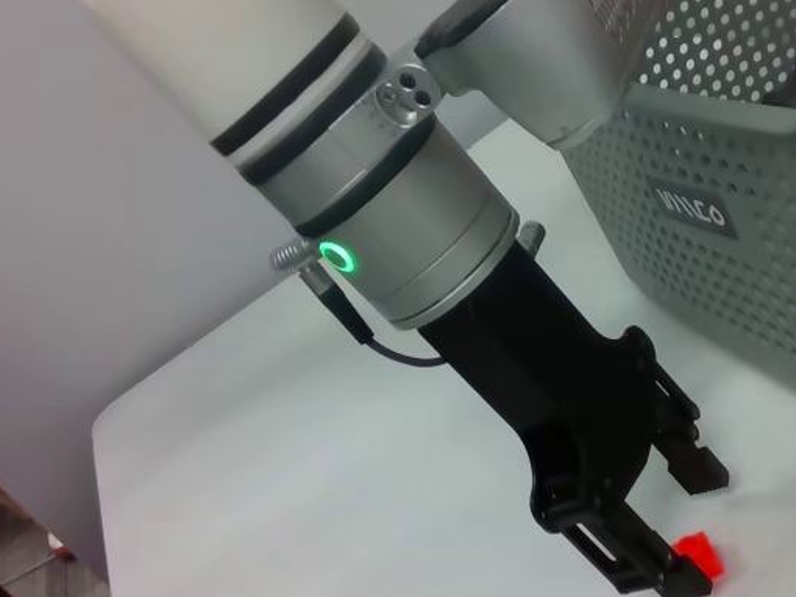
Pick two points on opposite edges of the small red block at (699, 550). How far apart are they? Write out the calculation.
Actual size ≈ 2.1 cm
Endpoints: (682, 536), (725, 572)
Size in pixels = √((725 − 682)² + (572 − 536)²) = 56 px
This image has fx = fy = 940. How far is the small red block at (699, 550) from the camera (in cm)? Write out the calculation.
Distance from the camera = focal length × actual size ÷ size in pixels = 940 × 2.1 ÷ 56 = 35.2 cm
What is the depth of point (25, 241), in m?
0.737
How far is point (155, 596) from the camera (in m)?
0.559
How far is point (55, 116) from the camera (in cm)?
71.2
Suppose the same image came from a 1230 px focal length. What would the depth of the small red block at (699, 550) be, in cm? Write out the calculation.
Distance from the camera = focal length × actual size ÷ size in pixels = 1230 × 2.1 ÷ 56 = 46.1 cm
